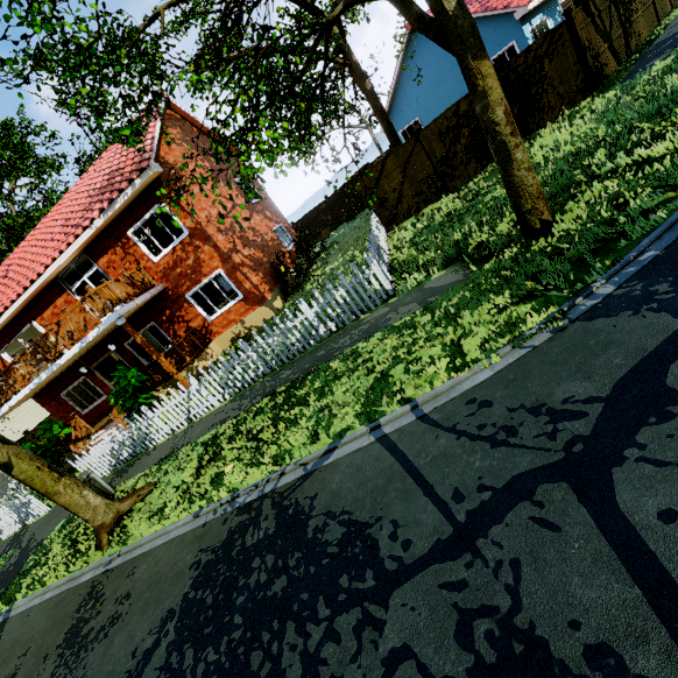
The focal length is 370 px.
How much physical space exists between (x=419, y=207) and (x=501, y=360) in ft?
37.0

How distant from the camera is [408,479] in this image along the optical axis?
4072mm

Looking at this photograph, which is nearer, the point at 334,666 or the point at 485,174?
the point at 334,666

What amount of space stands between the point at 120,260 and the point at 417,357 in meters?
13.7

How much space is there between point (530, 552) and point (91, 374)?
64.1 ft

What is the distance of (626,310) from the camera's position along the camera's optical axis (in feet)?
13.4

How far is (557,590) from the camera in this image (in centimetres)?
242

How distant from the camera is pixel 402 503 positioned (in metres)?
3.85

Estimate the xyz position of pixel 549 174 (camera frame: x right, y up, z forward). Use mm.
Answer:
(4613, 3600, 8170)

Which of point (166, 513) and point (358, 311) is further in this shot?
point (358, 311)

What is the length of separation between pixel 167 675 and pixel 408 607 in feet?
9.90

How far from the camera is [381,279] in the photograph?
868cm

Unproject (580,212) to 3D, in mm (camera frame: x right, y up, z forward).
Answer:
(4089, 2127, 6270)

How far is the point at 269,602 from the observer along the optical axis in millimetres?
3898

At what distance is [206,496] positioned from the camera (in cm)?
671

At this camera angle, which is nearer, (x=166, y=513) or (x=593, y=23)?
(x=166, y=513)

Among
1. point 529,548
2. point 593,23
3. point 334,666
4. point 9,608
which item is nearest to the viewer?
point 529,548

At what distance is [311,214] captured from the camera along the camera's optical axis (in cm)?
2774

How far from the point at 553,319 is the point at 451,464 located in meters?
2.38

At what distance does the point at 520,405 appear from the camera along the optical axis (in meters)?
3.91

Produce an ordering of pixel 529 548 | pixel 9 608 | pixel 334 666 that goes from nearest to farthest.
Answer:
1. pixel 529 548
2. pixel 334 666
3. pixel 9 608

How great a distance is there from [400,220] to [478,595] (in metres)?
13.9

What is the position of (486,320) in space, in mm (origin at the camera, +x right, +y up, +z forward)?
(2272, 271, 5694)
